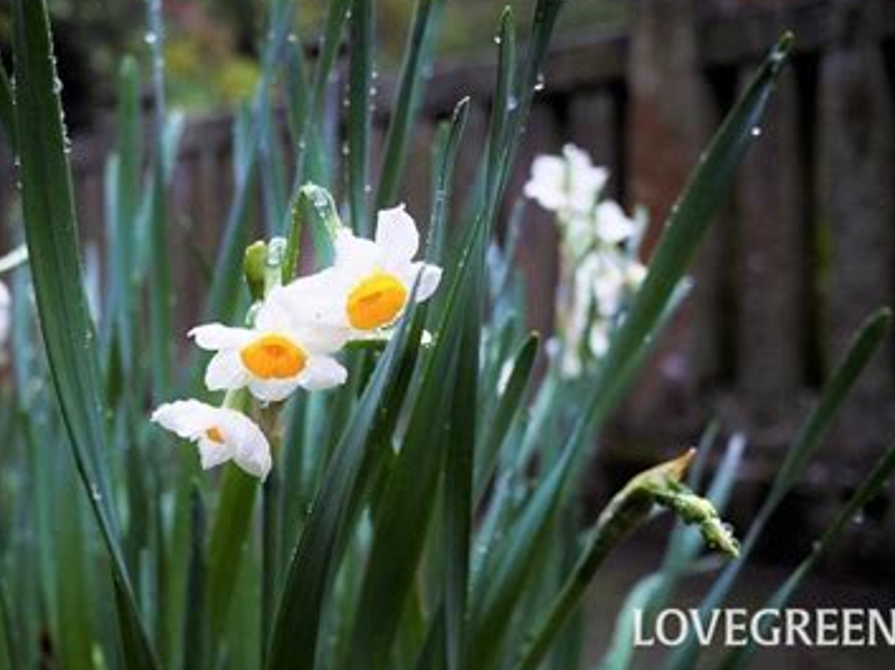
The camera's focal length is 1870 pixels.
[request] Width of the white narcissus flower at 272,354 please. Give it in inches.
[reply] 1.3
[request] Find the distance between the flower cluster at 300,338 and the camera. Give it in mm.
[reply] 424
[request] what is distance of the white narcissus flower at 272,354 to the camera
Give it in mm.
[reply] 429
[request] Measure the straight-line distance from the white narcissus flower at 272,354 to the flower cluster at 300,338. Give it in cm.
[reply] 0.8
